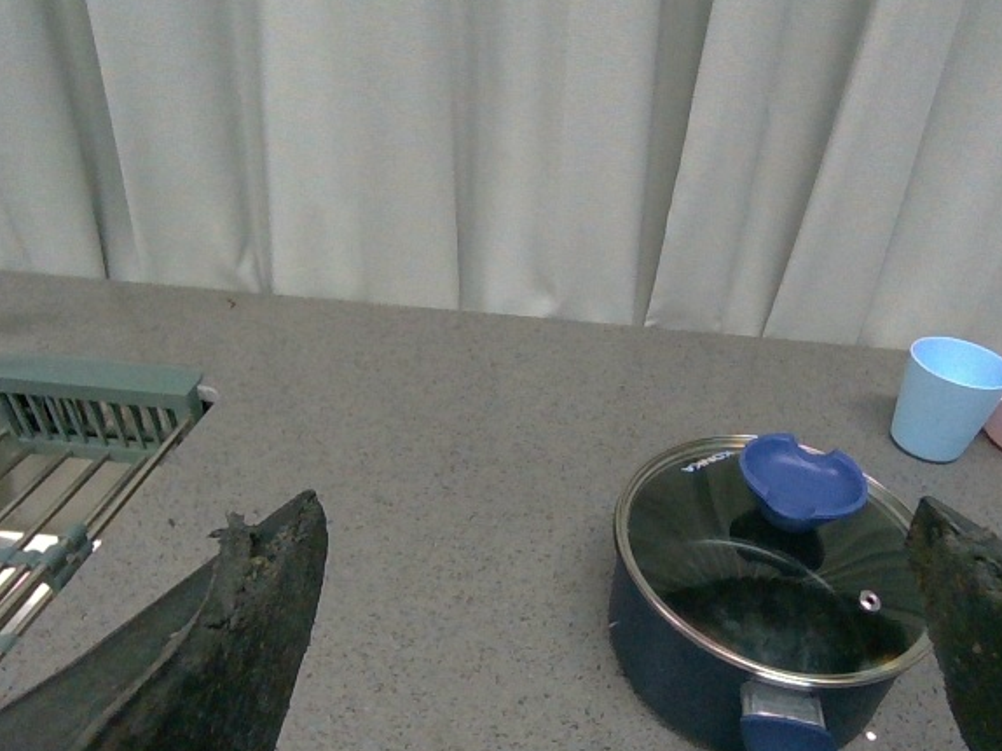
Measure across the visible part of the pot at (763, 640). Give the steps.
True size ≈ 14.4 cm
Opposite edges: (615, 523), (895, 678)
Apparent size = √((895 - 615)² + (678 - 523)²) = 320 px
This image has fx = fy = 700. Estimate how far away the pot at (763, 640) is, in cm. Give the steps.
Distance from the camera = focal length · true size / apparent size = 700 · 14.4 / 320 = 31.5 cm
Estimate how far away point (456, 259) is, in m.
0.717
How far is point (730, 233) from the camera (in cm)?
67.7
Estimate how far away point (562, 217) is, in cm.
67.9
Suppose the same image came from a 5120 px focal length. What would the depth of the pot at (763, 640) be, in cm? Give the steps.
Distance from the camera = focal length · true size / apparent size = 5120 · 14.4 / 320 = 230.4 cm
